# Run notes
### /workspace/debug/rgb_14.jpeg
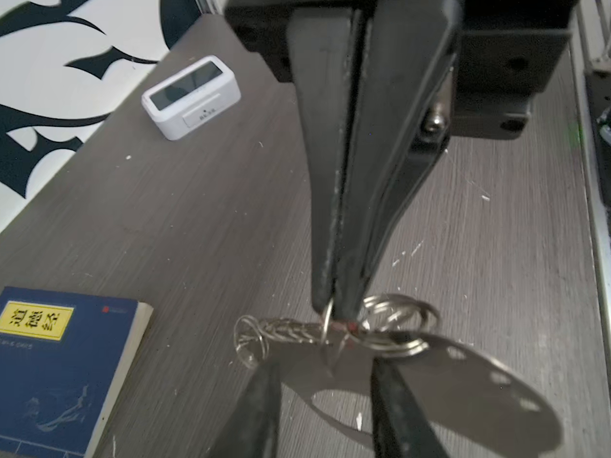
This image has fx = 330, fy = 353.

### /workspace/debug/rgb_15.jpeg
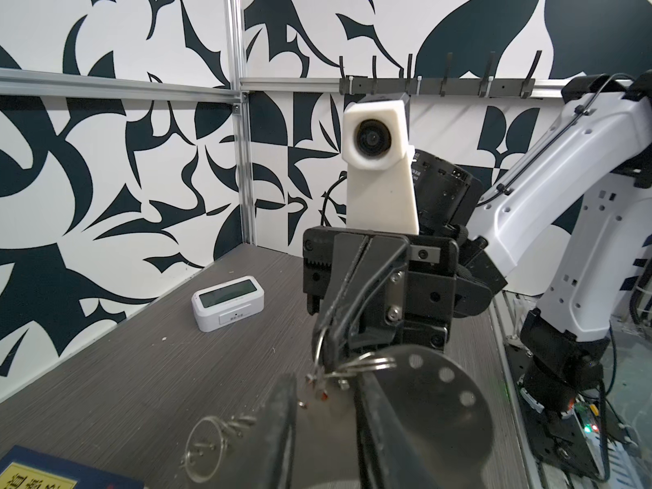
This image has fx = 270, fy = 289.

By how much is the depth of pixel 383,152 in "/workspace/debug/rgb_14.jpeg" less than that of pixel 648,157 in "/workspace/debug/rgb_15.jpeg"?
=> 19 centimetres
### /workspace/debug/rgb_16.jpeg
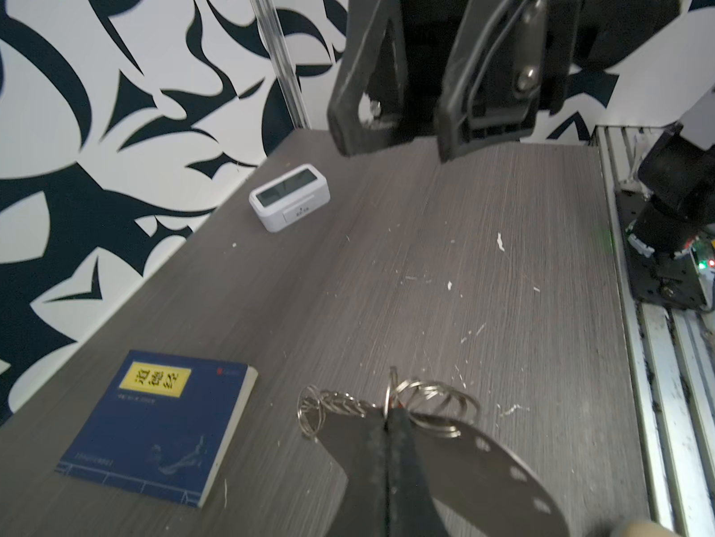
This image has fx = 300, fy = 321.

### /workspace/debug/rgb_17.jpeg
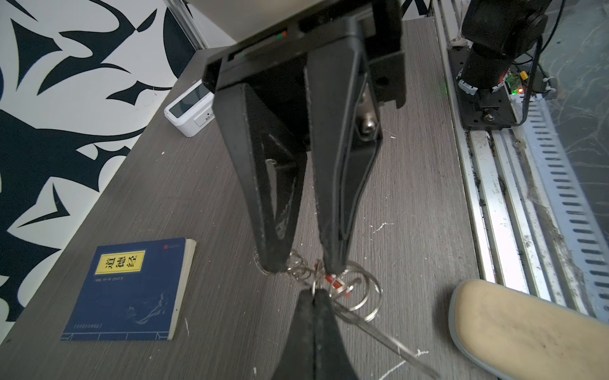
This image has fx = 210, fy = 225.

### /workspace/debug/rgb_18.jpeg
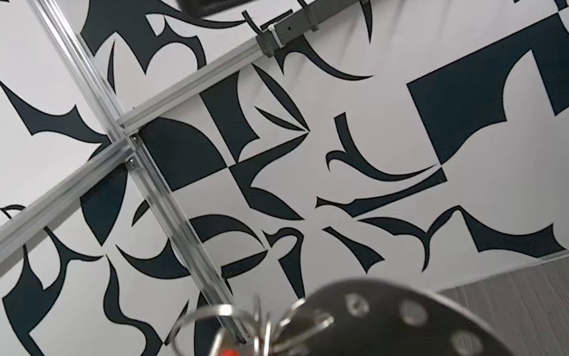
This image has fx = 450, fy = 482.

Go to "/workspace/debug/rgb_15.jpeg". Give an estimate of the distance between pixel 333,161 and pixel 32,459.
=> 72 centimetres
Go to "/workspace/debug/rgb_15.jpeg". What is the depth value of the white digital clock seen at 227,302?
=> 55 centimetres
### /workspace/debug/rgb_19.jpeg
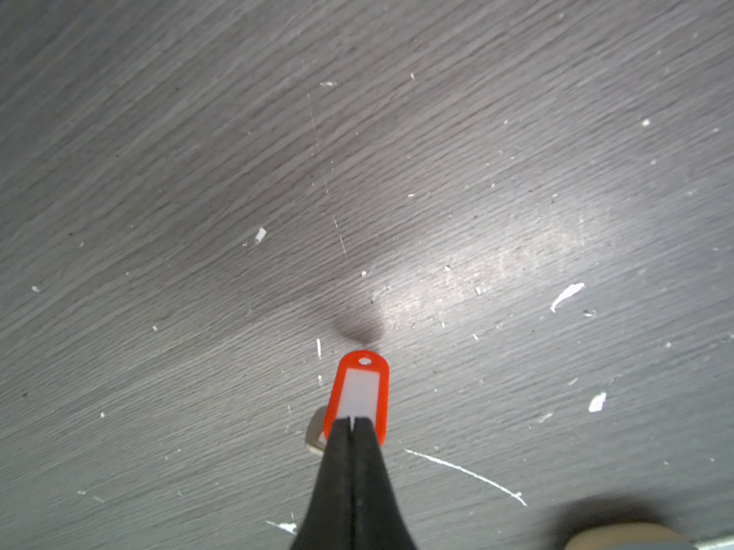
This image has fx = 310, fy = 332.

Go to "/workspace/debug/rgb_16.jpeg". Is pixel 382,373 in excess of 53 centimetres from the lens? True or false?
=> false
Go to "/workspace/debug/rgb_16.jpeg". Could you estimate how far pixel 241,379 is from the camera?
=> 38 centimetres
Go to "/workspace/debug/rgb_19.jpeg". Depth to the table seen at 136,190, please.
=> 12 centimetres
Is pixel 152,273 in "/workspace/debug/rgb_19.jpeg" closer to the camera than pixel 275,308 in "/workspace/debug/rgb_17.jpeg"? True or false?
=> true
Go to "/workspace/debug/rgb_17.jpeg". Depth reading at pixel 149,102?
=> 60 centimetres
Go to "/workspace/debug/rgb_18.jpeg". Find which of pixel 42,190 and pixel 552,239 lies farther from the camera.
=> pixel 552,239
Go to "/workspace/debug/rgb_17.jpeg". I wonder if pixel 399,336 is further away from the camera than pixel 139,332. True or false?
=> false
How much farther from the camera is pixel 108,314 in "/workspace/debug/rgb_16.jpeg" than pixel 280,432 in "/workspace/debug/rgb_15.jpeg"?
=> 48 centimetres
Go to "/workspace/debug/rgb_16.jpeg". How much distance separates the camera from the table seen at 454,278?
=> 42 centimetres
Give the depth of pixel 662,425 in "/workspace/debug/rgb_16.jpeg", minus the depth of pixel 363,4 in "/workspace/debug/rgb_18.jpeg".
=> -36 centimetres
